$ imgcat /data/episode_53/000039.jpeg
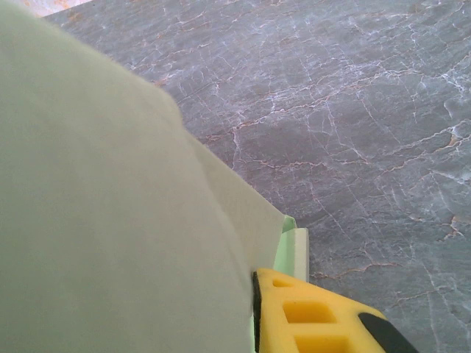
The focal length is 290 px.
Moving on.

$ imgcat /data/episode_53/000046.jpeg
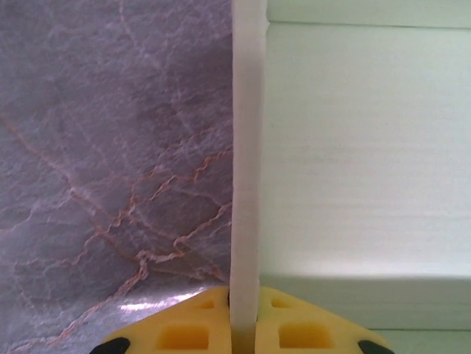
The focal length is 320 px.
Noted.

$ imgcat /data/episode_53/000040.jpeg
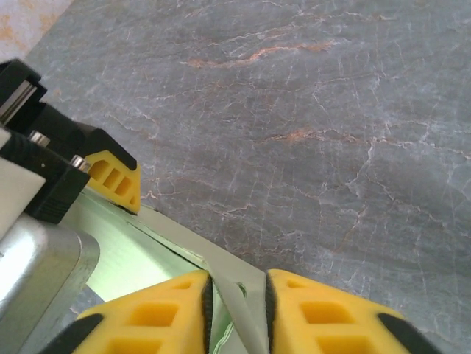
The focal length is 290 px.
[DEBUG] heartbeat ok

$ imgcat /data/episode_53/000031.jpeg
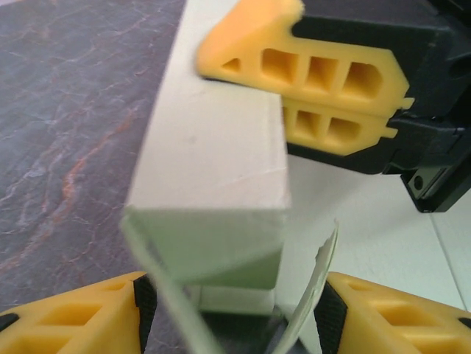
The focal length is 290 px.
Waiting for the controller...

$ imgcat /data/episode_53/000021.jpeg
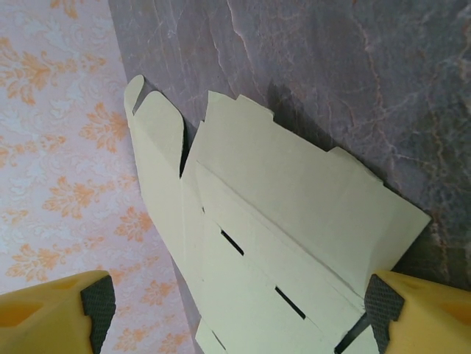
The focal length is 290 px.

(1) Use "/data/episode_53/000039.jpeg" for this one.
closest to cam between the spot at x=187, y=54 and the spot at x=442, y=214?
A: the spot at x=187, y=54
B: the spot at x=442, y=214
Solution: B
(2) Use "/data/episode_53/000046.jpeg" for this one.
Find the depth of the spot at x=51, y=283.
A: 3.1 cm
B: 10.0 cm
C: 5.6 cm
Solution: B
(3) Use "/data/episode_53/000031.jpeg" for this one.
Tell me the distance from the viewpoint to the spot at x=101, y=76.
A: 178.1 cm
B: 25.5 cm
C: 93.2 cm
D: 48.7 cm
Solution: B
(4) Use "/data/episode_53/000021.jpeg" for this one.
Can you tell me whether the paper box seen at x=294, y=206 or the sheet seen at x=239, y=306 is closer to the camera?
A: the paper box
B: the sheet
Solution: A
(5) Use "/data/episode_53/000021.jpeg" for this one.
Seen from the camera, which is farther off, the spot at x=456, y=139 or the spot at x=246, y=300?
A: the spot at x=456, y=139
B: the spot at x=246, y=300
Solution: B
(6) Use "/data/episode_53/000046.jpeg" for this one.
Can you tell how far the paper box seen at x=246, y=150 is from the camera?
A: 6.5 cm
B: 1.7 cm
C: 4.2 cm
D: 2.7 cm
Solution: A
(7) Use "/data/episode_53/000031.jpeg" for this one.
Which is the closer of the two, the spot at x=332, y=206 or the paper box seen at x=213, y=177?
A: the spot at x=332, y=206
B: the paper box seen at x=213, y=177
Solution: B
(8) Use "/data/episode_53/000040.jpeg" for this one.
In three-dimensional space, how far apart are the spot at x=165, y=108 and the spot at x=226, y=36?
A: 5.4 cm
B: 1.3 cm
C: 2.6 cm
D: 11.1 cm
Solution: D
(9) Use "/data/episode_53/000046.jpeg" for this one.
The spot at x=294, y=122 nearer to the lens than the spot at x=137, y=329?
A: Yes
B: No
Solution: B
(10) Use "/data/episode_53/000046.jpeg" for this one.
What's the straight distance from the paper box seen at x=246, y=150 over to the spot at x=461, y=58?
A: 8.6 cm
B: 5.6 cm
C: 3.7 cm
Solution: A
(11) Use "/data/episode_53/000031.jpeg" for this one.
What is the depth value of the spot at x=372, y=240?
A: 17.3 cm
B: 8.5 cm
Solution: A
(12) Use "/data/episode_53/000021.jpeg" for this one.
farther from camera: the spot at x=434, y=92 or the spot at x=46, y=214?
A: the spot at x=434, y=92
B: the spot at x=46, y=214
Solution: B
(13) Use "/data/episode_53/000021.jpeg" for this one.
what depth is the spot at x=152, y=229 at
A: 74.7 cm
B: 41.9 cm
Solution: B
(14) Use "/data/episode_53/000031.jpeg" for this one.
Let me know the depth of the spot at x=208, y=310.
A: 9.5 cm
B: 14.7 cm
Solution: B
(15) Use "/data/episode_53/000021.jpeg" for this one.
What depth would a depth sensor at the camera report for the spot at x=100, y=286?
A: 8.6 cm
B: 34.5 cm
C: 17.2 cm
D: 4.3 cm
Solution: A
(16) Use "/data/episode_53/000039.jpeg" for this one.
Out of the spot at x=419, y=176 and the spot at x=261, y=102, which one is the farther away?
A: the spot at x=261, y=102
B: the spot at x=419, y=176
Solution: A
